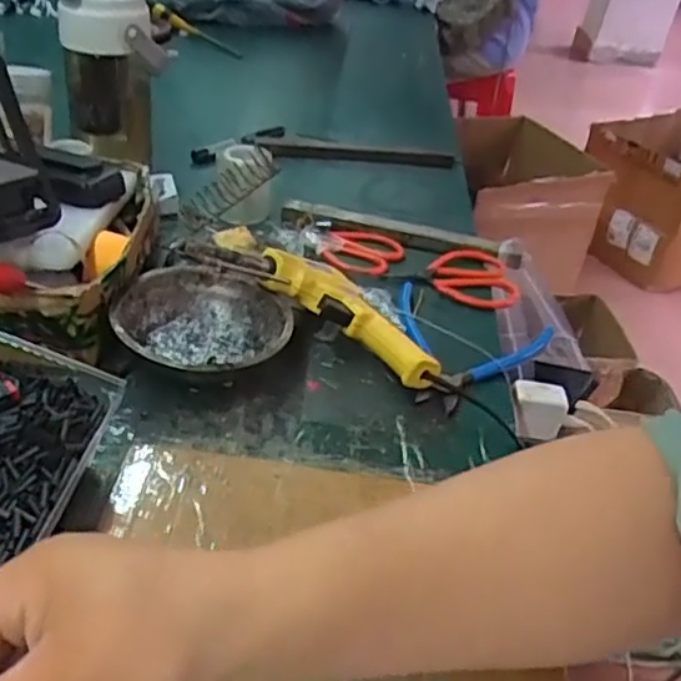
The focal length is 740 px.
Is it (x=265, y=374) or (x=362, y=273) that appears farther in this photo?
(x=362, y=273)

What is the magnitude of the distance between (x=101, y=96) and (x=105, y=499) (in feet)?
1.40

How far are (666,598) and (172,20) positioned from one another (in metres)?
1.11

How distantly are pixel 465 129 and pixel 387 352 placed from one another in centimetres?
145.1

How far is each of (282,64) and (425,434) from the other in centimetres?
72.6

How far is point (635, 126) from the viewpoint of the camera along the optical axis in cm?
218.0

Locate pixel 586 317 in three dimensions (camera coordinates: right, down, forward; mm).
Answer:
(483, -46, 1471)

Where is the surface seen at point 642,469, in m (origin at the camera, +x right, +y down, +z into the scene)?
(0.135, 0.058, 0.337)

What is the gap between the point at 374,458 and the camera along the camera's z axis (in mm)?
494

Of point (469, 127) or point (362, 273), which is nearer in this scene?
point (362, 273)

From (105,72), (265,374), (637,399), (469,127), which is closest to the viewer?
(265,374)

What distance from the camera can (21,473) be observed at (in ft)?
1.25

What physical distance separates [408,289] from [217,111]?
2.013 ft

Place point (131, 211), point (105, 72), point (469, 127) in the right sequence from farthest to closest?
point (469, 127) → point (105, 72) → point (131, 211)

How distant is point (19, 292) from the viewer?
1.576ft

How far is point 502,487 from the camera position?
1.097 ft

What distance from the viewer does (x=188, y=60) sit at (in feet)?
3.70

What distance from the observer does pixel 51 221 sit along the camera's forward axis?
0.49m

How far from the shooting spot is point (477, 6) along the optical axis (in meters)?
1.86

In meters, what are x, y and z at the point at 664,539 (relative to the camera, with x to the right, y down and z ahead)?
(0.143, 0.088, 0.332)

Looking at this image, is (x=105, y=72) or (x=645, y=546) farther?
(x=105, y=72)

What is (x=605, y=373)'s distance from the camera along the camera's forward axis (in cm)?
125.9

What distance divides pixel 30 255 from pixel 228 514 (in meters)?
0.22
